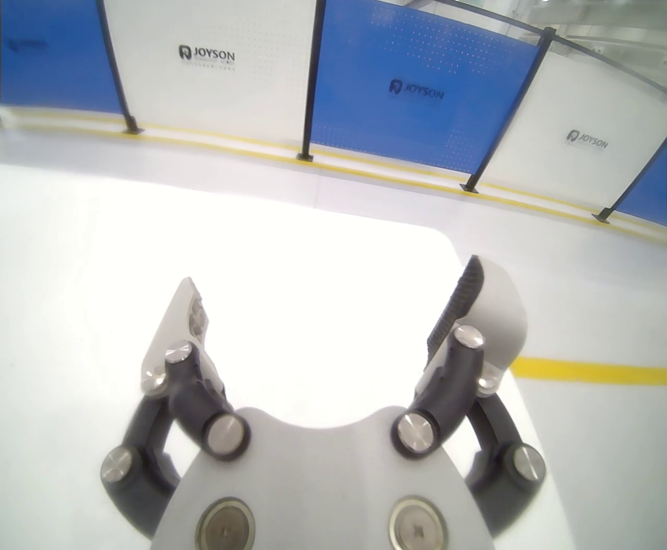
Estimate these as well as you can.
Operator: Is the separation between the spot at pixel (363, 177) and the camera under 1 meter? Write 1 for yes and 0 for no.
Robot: 0
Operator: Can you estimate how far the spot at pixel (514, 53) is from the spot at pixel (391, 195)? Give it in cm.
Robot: Roughly 125.6 centimeters.
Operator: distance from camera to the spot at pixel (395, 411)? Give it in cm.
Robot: About 6.3 centimeters from the camera.
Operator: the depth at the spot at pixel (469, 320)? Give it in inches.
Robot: It's 3.2 inches away.
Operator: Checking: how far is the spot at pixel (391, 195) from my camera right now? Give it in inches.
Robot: About 76.4 inches from the camera.
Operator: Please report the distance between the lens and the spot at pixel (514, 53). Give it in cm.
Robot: Looks like 156.4 centimeters.
